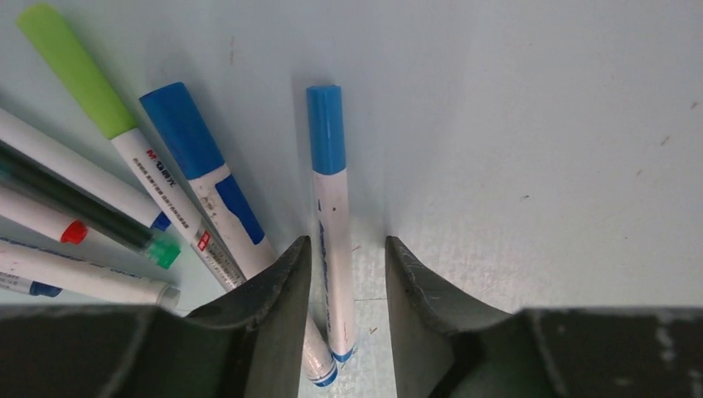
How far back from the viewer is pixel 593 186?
0.148 m

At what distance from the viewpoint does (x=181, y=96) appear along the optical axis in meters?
0.118

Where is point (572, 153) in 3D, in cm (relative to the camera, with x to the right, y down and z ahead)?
(8.8, -1.8, 14.2)

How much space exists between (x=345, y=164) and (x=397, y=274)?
4.8cm

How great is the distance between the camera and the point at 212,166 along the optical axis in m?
0.125

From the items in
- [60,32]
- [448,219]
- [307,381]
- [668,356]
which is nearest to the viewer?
[668,356]

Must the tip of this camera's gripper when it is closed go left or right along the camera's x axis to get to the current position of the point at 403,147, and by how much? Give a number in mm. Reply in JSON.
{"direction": "right", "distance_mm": 21}

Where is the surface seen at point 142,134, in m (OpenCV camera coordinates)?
(-0.076, -0.023, 0.127)

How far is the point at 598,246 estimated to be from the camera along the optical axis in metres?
0.160

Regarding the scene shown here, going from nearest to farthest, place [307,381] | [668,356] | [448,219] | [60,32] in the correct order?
[668,356], [60,32], [448,219], [307,381]

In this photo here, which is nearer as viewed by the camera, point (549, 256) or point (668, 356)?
point (668, 356)

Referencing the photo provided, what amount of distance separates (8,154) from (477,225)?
0.595ft

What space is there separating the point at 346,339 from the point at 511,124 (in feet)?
0.383

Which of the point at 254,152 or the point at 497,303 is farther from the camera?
the point at 497,303

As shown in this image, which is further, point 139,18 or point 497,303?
point 497,303

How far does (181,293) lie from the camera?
0.523 feet

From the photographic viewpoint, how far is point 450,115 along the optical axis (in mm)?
134

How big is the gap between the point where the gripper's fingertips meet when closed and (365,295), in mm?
31

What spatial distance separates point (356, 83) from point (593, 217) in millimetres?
118

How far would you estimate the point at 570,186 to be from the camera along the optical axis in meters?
0.148

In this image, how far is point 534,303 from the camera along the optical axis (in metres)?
0.171

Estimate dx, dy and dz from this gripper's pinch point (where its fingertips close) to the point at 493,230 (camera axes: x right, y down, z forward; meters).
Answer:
(0.063, -0.004, 0.005)

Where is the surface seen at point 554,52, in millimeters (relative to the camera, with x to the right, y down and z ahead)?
(72, -53, 127)

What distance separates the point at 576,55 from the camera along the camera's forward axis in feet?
0.418

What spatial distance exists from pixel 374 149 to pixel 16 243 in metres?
0.144

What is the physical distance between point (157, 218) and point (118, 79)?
5.2 cm

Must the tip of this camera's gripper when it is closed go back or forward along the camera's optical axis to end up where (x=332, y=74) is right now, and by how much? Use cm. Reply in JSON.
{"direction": "back", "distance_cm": 2.3}
